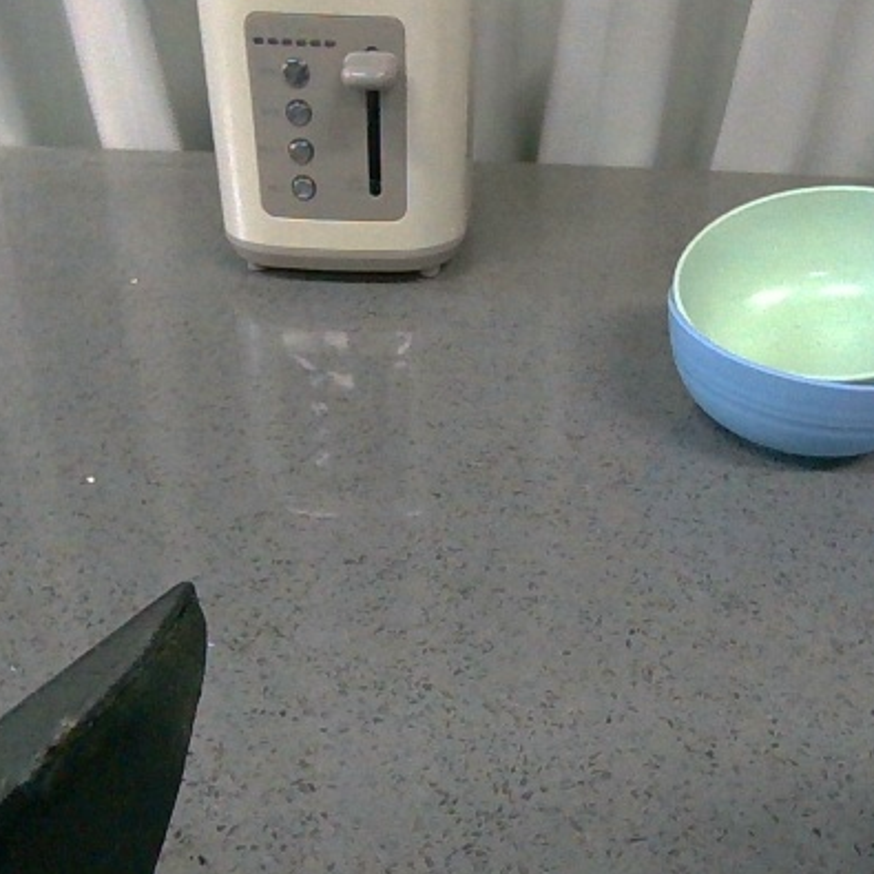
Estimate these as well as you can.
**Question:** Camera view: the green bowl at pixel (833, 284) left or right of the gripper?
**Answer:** Right

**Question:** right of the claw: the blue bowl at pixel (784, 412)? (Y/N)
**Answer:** Y

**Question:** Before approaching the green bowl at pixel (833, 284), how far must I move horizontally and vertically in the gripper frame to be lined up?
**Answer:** Right 16.8 cm, down 8.7 cm

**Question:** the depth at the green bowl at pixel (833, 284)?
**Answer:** 44.1 cm

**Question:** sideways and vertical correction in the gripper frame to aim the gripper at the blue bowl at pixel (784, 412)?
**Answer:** Right 11.5 cm, down 10.4 cm

